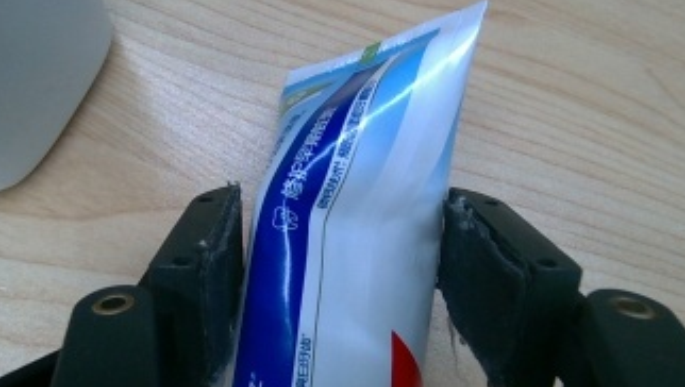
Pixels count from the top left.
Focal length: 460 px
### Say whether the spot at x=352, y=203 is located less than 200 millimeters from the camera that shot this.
yes

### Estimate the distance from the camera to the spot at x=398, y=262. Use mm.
89

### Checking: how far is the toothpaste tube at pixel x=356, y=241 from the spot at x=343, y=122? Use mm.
24

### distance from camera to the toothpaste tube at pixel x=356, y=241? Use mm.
90

